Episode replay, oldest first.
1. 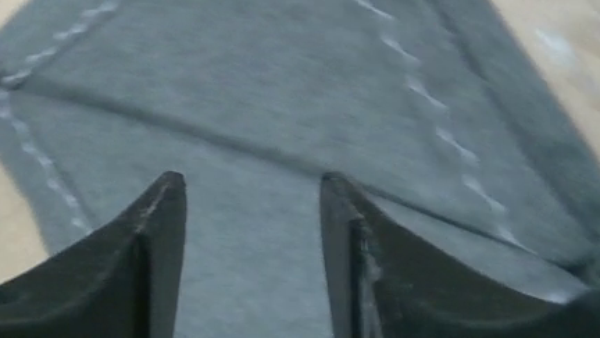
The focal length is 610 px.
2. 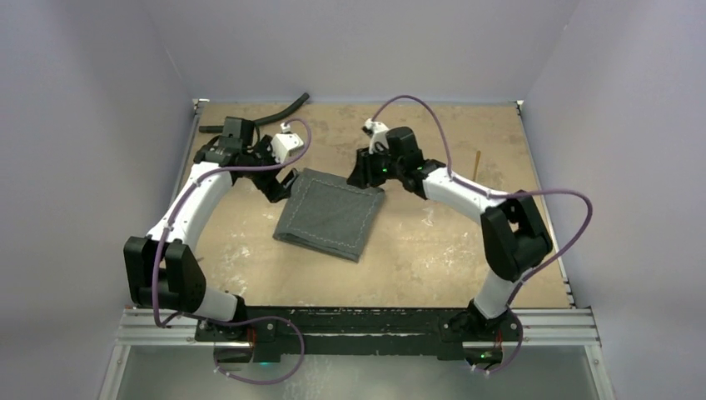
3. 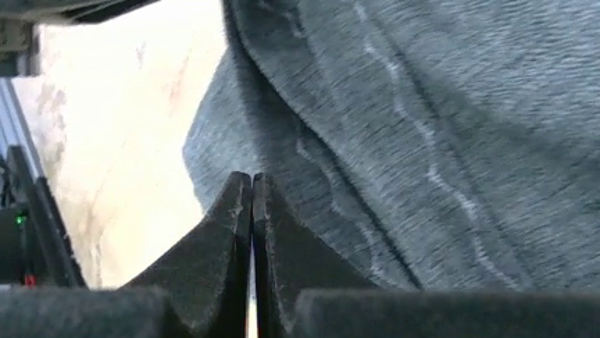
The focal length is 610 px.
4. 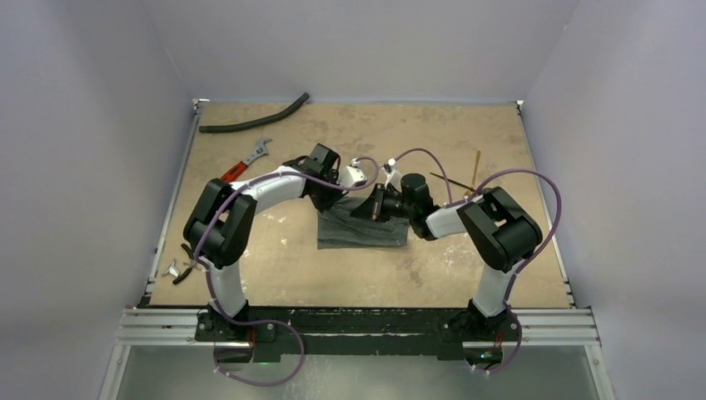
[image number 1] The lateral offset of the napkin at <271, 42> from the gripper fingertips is 0.8 centimeters right.
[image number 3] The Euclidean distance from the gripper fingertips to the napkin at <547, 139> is 6.8 centimeters.
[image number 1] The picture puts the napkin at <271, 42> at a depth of 28.3 centimeters.
